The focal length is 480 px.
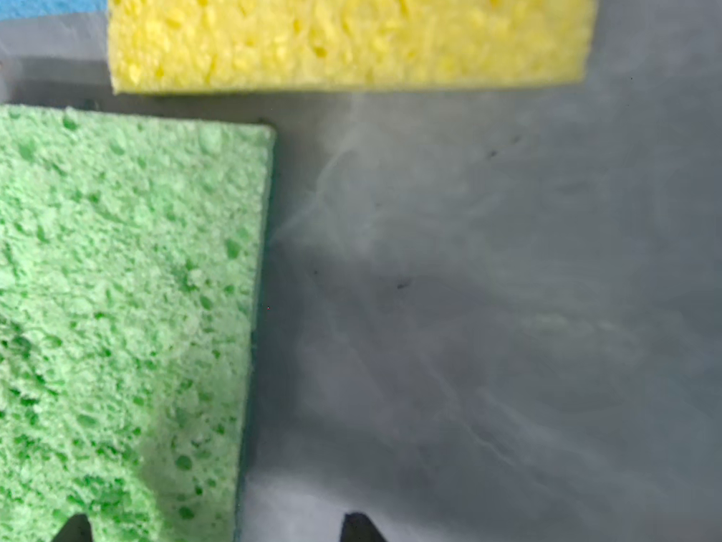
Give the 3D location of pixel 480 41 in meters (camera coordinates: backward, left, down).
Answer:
(-0.082, -0.017, -0.033)

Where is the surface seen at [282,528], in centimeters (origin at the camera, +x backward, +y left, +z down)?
(-12.1, 2.0, 6.0)

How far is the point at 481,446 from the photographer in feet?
0.37

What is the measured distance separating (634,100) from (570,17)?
0.02m

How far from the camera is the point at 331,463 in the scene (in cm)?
11.6

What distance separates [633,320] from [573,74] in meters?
0.04

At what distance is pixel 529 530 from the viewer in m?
0.12

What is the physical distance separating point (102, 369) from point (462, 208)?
0.259ft

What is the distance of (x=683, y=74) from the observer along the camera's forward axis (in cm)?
9.6

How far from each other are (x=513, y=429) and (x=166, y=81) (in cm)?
9.4

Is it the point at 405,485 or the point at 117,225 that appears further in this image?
the point at 405,485

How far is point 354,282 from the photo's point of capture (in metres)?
0.11

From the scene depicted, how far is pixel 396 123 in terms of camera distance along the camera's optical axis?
0.323 feet

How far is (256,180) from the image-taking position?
83mm

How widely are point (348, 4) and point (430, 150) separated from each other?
0.099 feet

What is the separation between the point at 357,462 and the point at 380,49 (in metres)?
0.08

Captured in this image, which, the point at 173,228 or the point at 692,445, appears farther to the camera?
the point at 692,445

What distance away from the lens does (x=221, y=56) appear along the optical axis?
3.23 inches

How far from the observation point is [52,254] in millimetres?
88

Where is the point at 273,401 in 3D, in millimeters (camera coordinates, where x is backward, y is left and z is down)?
(-114, 21, 29)
